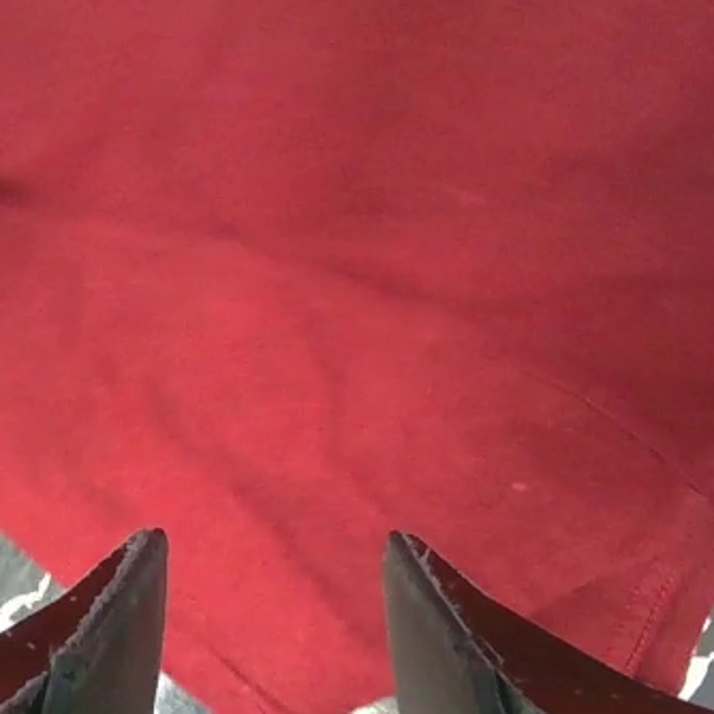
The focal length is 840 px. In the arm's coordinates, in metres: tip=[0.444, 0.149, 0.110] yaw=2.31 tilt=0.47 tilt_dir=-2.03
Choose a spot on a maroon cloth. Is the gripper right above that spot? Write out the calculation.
Maroon cloth: at (522, 240)
Where the gripper would land: (338, 370)
Error right in the picture ≈ 0.046 m
Error up in the picture ≈ 0.038 m
Picture right, in the arm's axes = (cos(yaw), sin(yaw)) = (cos(2.31), sin(2.31)) = (-0.674, 0.739)
Picture up, in the arm's axes = (-sin(yaw), cos(yaw)) = (-0.739, -0.674)
Move = error right × picture right + error up × picture up = 0.046 × (-0.674, 0.739) + 0.038 × (-0.739, -0.674) = (-0.059, 0.008) m
New position = tip + move = (0.444, 0.149) + (-0.059, 0.008) = (0.385, 0.157) m
Length of the move = √((-0.059)² + 0.008²) = 0.060 m
Lined up (within 0.02 m)? 0.060 ≥ 0.02, so no
